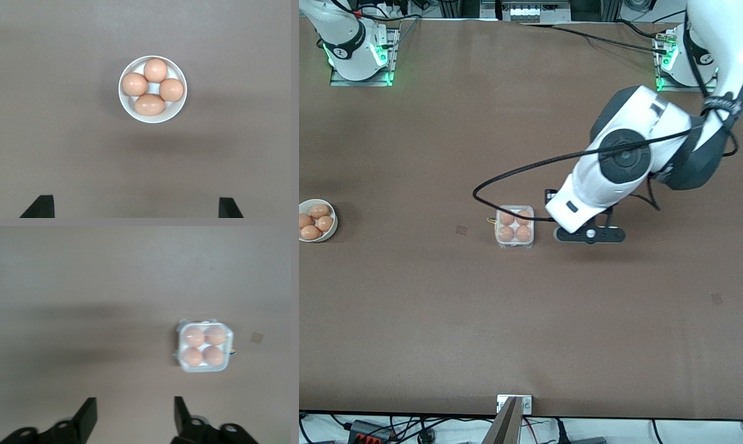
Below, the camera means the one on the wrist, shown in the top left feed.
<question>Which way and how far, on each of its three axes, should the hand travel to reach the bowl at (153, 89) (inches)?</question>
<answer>Right by 0.3in, up by 1.5in, forward by 14.5in</answer>
